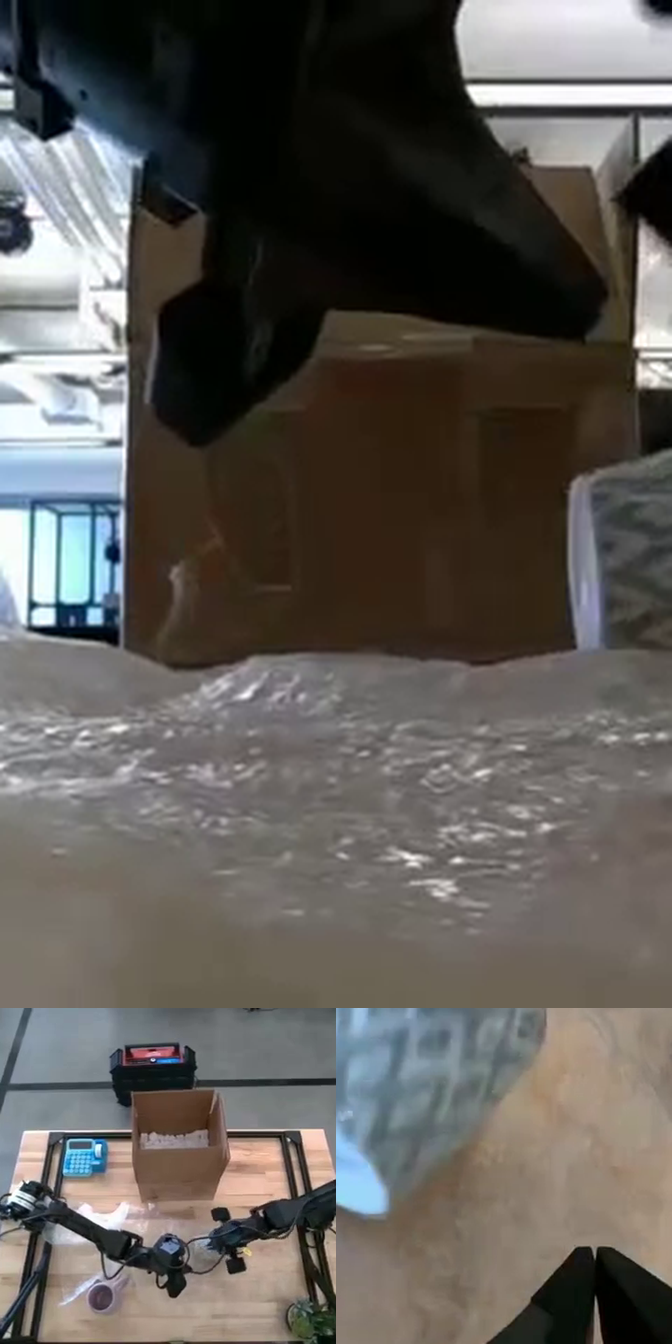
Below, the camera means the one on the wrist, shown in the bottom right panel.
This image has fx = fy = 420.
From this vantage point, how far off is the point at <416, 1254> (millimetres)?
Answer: 190 millimetres
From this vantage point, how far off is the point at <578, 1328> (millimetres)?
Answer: 62 millimetres
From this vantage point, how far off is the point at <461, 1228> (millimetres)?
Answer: 203 millimetres
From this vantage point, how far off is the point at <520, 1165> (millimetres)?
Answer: 232 millimetres
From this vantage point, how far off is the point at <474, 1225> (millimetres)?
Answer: 206 millimetres
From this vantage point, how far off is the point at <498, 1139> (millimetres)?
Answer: 234 millimetres
